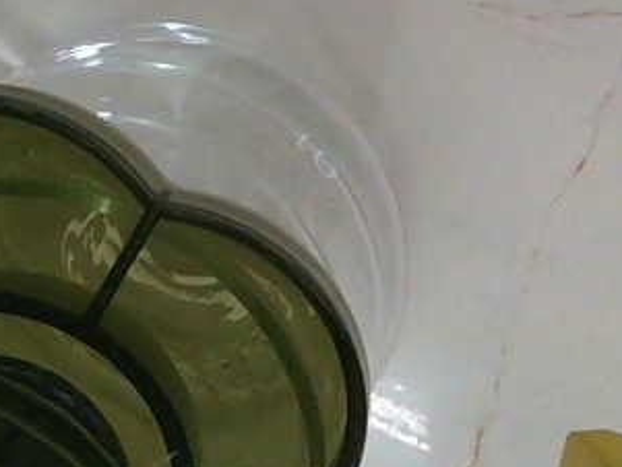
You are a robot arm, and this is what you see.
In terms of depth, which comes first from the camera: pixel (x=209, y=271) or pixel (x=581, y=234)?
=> pixel (x=209, y=271)
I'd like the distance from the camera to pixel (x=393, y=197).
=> 7.6 inches
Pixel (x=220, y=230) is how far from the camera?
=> 3.7 inches
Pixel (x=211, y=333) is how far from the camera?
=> 3.8 inches
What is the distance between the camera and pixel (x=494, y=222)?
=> 7.7 inches
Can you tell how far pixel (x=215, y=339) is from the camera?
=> 3.8 inches
